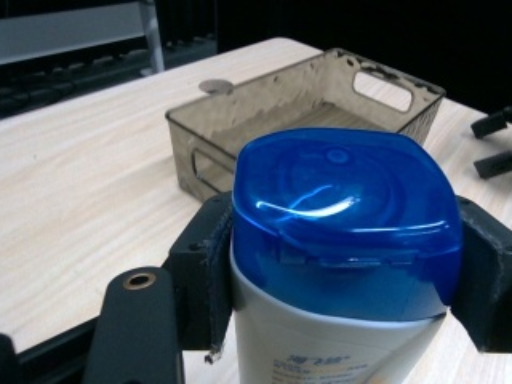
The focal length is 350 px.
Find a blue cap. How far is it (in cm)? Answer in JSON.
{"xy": [346, 220], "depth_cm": 6.9}
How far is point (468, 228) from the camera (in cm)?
8.2
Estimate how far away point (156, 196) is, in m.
0.317
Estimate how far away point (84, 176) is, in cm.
32.4
